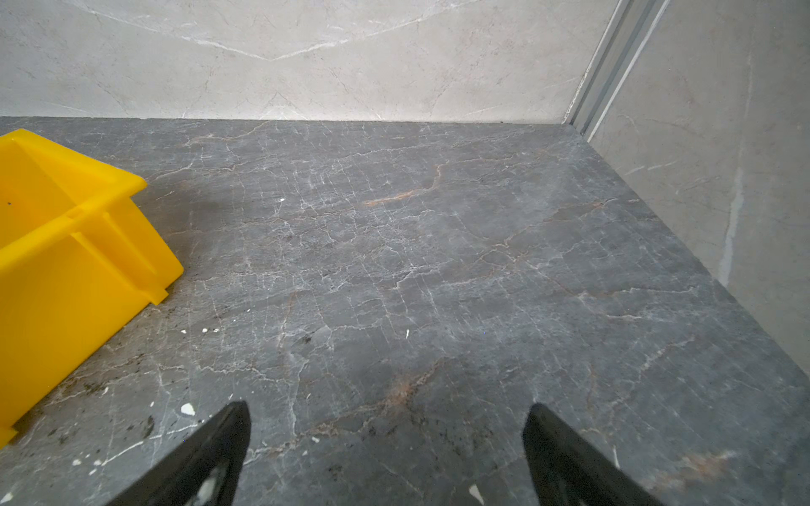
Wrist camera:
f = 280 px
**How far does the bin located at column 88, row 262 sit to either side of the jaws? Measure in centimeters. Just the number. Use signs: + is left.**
16.3

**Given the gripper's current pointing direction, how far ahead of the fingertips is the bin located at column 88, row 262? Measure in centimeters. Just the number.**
7.5

